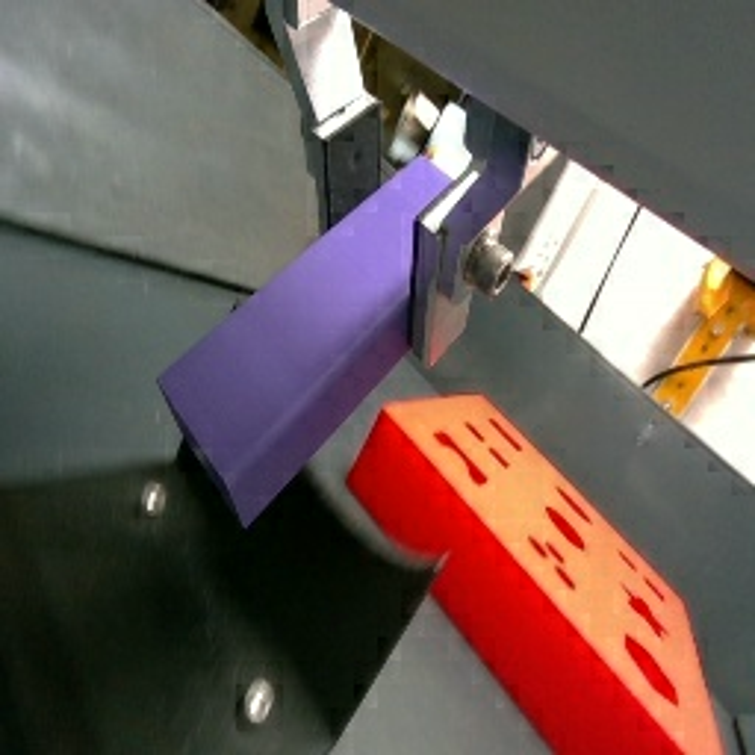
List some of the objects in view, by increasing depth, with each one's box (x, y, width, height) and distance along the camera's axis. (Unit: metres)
1. black curved plastic part: [0, 454, 434, 301], 0.156 m
2. red box: [348, 395, 375, 360], 0.243 m
3. yellow metal bracket: [655, 260, 100, 156], 0.510 m

